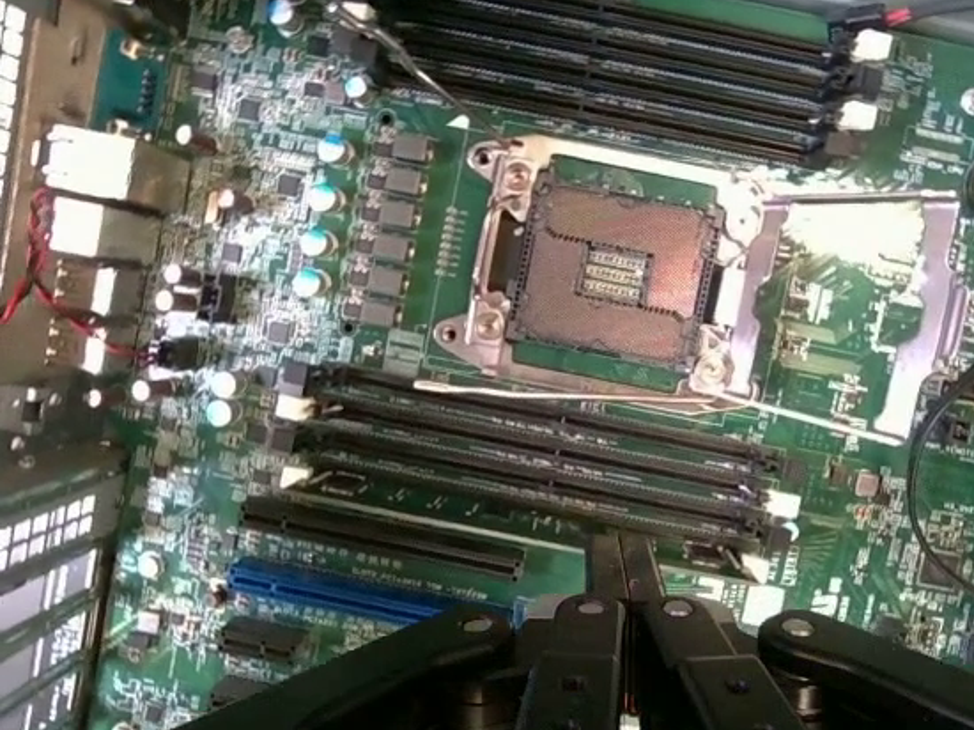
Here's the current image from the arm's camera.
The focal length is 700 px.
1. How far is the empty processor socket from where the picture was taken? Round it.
Close to 0.22 m.
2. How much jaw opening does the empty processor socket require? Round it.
Roughly 0.06 m.
